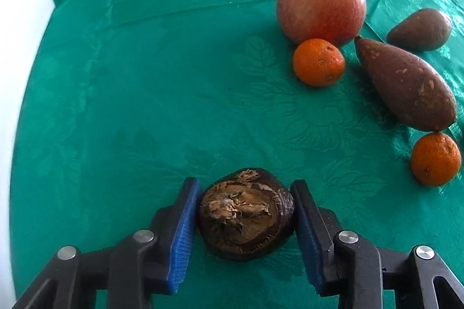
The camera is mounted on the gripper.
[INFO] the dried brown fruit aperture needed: 3.8 centimetres.
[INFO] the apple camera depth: 15.6 centimetres.
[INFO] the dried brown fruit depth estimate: 9.2 centimetres.
